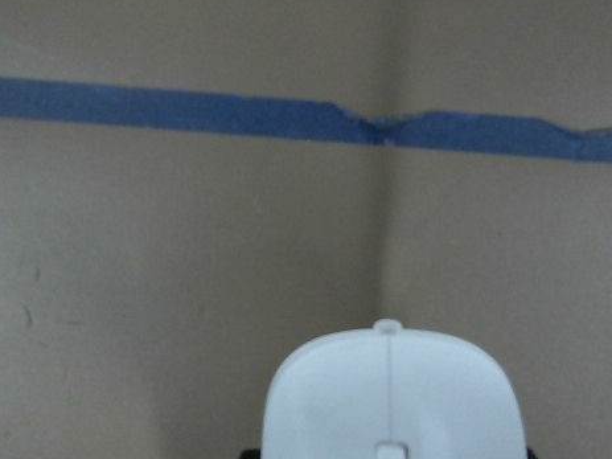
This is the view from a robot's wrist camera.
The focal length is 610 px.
Compute the depth of pixel (583, 221) in camera coordinates. Use cm. 16.2 centimetres
Estimate the distance from the camera to the mouse seen at (390, 458). Use cm. 12.1 centimetres
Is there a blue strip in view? Yes, a blue strip runs across the upper part of the photo.
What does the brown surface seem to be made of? It seems to be made of cardboard or brown paper.
Pixel (467, 262) to the mouse seen at (390, 458), how far, in cm? 6.5 centimetres
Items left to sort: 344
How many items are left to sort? There are 344 items left to sort.
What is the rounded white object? A computer mouse
How far does pixel (571, 282) lie from the point of view of this shot, in cm? 16.7 centimetres
